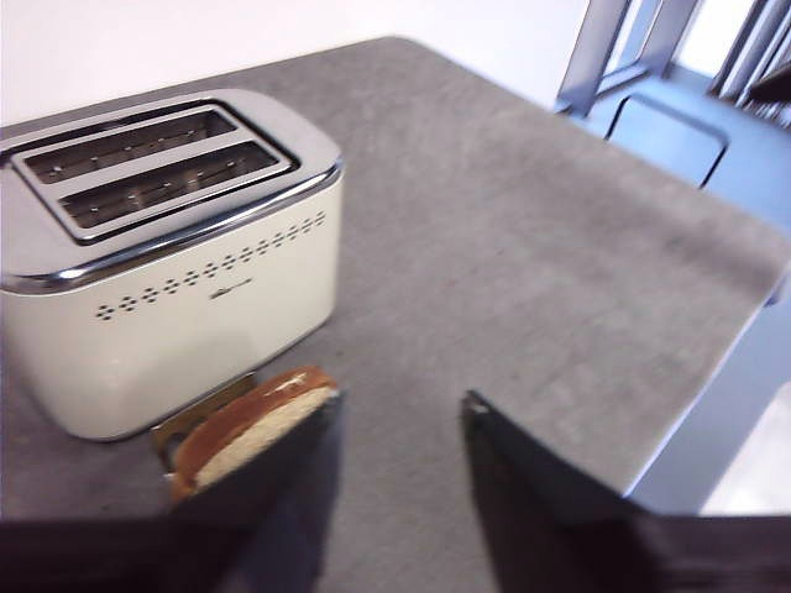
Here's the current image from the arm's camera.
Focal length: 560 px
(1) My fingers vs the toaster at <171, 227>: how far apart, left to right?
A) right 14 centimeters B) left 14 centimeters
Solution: B
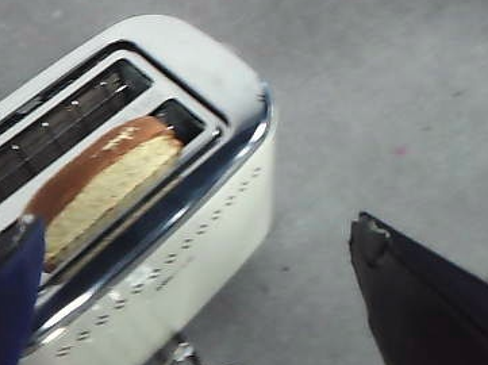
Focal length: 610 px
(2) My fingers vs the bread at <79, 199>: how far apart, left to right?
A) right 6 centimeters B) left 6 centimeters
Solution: B
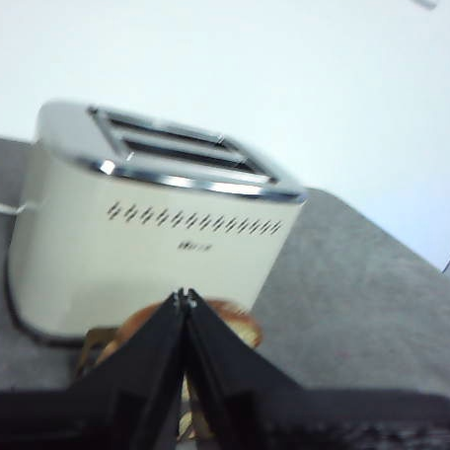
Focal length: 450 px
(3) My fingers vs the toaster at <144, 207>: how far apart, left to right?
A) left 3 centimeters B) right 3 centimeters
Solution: A
